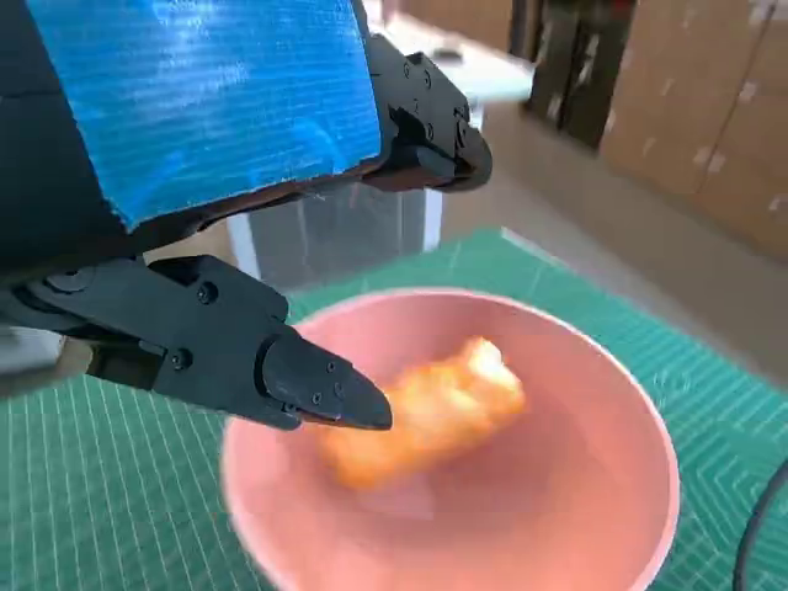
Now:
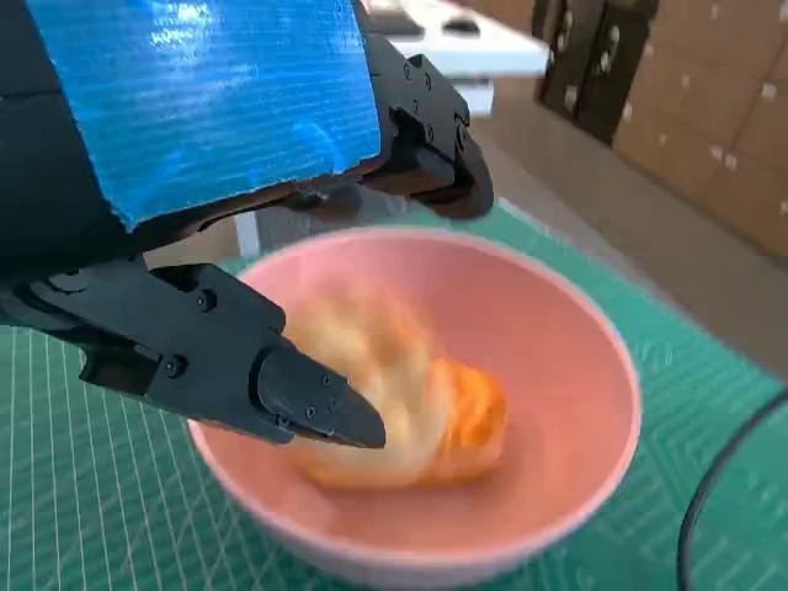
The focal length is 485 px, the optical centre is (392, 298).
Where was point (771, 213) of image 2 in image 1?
[762, 212]
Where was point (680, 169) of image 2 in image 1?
[668, 173]
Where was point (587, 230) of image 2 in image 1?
[583, 241]
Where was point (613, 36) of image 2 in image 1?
[591, 48]
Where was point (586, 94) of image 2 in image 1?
[568, 108]
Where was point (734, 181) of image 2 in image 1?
[722, 182]
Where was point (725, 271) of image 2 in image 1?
[723, 271]
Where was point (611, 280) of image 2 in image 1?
[621, 306]
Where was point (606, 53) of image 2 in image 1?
[584, 67]
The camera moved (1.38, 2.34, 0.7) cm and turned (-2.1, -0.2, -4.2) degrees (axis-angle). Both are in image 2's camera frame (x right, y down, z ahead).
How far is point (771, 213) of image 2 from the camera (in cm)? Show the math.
Match in image 1: (762, 212)
Lens distortion: small
With the camera's turn undone = (762, 212) rotated by (2.1, 0.2, 4.2) degrees = (773, 221)
Shift in y = 221 − 213 = 8 px, too small to triangulate
Depth by eye ≈ 185.8 cm
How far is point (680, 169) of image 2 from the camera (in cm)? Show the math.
Match in image 1: (668, 173)
Lens distortion: small
With the camera's turn undone = (668, 173) rotated by (2.1, 0.2, 4.2) degrees = (682, 175)
Shift in y = 175 − 169 = 6 px, too small to triangulate
Depth by eye ≈ 219.1 cm
